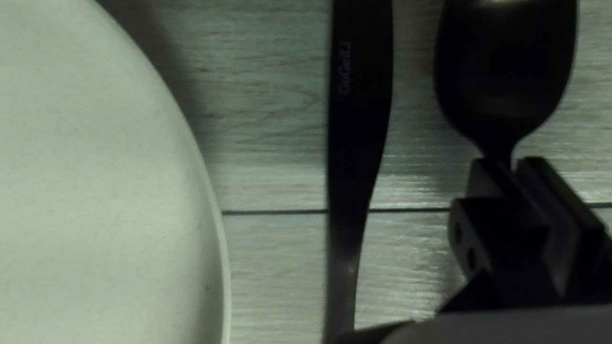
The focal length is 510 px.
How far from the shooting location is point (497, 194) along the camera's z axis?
139 mm

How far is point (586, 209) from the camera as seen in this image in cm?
14.0

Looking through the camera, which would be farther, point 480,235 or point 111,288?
point 111,288

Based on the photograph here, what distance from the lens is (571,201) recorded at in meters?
0.14

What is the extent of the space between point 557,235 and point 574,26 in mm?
60

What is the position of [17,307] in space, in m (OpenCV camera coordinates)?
(-0.111, 0.053, 0.197)

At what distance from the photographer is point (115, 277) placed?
0.632ft

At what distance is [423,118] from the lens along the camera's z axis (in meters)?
0.18

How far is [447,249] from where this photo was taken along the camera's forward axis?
12.0cm

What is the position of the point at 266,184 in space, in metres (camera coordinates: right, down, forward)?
(-0.014, 0.005, 0.187)

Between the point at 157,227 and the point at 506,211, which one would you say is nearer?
the point at 506,211

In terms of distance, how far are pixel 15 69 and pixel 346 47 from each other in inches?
4.72

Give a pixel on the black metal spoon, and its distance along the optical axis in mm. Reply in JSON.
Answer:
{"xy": [506, 46], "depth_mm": 150}

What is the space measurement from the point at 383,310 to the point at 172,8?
0.435 ft

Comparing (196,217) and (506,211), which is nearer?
(506,211)

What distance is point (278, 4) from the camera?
0.598 ft

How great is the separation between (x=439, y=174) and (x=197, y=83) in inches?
3.61

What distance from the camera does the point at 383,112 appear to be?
0.18 m
